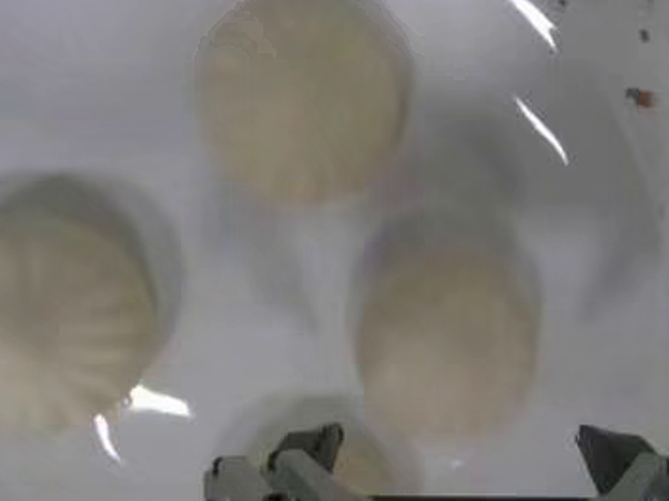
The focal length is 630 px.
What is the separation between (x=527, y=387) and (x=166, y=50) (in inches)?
8.28

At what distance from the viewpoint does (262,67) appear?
26.8 cm

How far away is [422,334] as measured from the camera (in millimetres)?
277

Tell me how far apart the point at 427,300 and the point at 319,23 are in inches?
4.91

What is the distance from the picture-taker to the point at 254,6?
0.26 metres

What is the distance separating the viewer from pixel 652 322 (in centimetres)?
27.0

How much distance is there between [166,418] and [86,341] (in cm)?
5.7

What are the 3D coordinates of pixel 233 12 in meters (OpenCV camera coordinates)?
(-0.039, -0.094, 0.263)

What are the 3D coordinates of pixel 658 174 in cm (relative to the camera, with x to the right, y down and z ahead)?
(15.8, -3.8, 28.8)

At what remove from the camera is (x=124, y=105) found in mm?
264

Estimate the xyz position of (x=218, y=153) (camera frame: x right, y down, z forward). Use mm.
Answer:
(-46, -40, 271)

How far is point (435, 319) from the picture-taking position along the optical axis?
0.28 meters

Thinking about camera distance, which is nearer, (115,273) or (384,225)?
(115,273)

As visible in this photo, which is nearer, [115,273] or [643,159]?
[115,273]

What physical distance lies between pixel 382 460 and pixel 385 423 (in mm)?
17

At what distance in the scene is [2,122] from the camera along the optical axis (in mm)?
254

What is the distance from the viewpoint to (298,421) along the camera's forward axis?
275mm

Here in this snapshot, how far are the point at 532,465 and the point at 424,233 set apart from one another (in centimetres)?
12.1

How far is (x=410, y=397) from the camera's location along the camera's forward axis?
0.28m

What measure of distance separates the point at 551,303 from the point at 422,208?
0.07m
